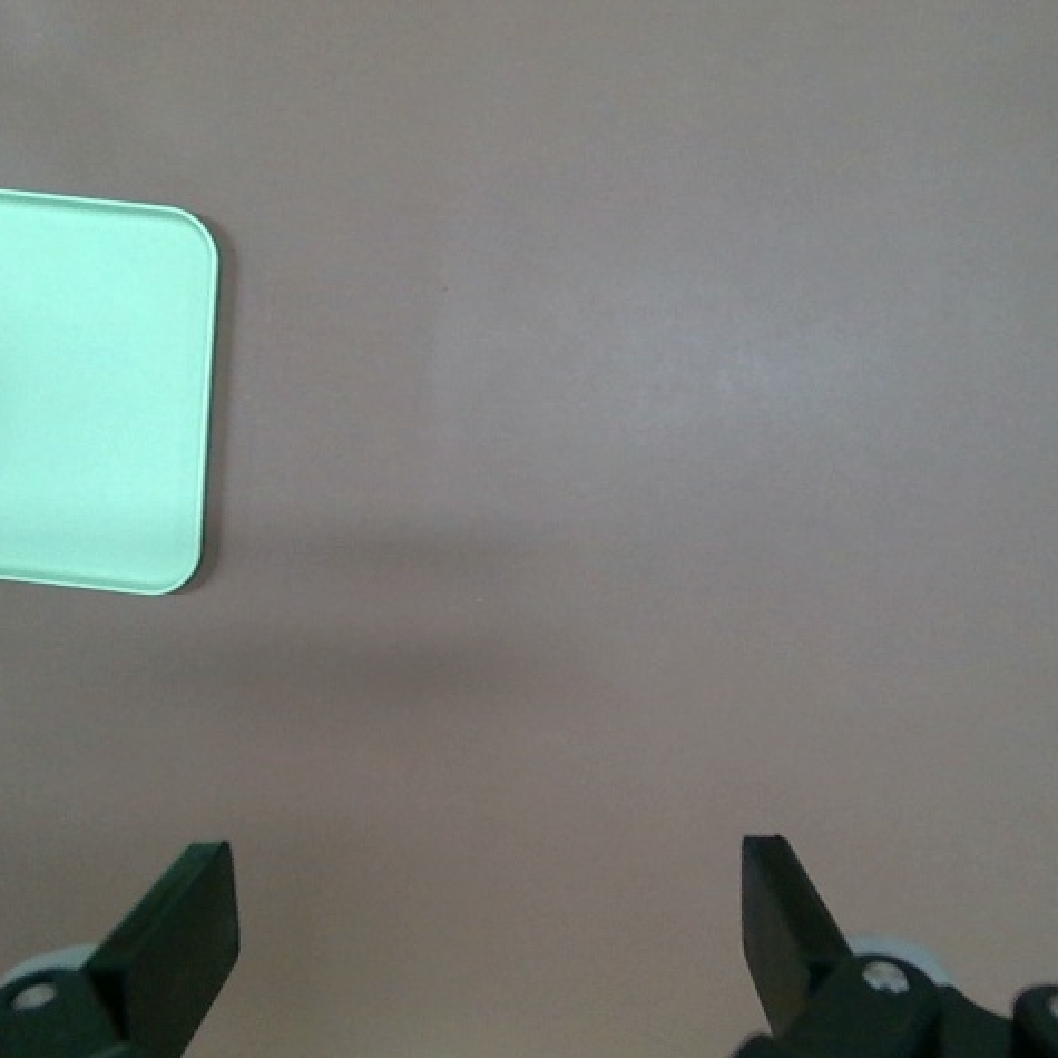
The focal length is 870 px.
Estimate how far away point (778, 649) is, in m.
0.610
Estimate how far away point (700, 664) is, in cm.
61.2
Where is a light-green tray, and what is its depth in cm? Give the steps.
Location: (23, 335)
Edge pixels: (0, 579), (26, 194)
Size in the image = √((26 - 0)² + (579 - 194)²) = 386 px
True size ≈ 26.8 cm
Depth = focal length × true size / size in the image = 870 × 26.8 / 386 = 60.4 cm
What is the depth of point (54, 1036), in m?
0.096
